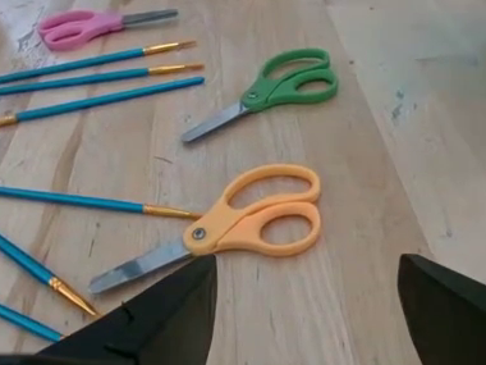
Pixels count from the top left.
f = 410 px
Operator: In a left-right mirrored copy of the photo, which side of the pink scissors near (67, 30) is the orange scissors near (227, 229) on, left or right?
Robot: left
Operator: When the wrist drifts right in the image from above the pink scissors near (67, 30), is it going toward or away from the orange scissors near (227, 229)?
Robot: toward
Operator: If the orange scissors near (227, 229) gets picked up only if it is not closer to the camera than the pink scissors near (67, 30), does the orange scissors near (227, 229) get picked up?
Robot: no
